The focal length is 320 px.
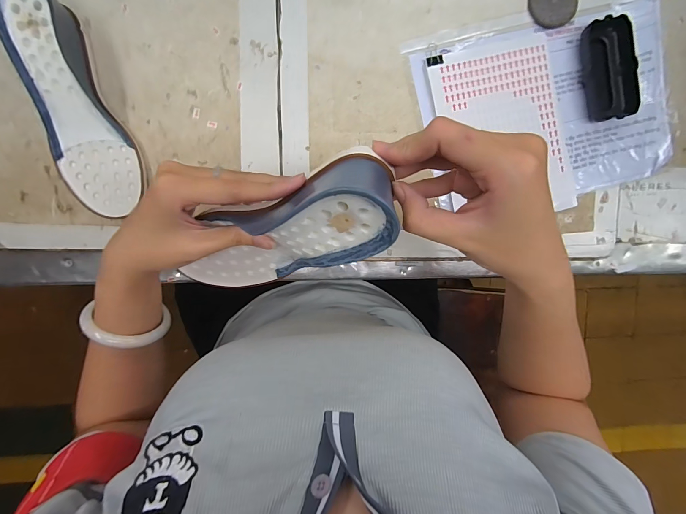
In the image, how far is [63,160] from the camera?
1.186 ft

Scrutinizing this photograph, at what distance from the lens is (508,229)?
0.186 metres

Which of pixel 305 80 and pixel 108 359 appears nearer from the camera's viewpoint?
pixel 108 359

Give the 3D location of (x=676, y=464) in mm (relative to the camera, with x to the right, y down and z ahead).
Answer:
(1493, 930, 1436)

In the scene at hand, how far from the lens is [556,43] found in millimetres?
385

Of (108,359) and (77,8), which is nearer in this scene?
(108,359)

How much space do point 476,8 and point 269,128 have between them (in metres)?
0.282

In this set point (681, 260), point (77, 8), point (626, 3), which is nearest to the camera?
point (77, 8)

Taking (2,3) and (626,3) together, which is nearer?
(2,3)

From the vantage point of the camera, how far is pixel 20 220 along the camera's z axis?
0.378 meters

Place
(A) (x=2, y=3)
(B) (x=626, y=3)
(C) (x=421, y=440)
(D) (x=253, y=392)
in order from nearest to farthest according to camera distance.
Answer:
(C) (x=421, y=440) → (D) (x=253, y=392) → (A) (x=2, y=3) → (B) (x=626, y=3)

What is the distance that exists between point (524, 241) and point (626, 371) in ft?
5.649

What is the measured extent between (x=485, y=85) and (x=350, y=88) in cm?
16.2

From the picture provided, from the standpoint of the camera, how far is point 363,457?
187 millimetres

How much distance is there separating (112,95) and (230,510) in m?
0.427

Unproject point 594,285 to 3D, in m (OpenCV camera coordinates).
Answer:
(1.045, 0.120, 1.329)

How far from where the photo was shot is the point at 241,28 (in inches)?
14.46

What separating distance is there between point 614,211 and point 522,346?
0.255m

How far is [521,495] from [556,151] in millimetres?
370

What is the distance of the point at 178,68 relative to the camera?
0.367m

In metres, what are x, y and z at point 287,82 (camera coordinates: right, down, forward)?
(-0.065, -0.203, 0.374)

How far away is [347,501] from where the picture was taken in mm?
176

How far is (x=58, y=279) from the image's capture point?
41.5 centimetres
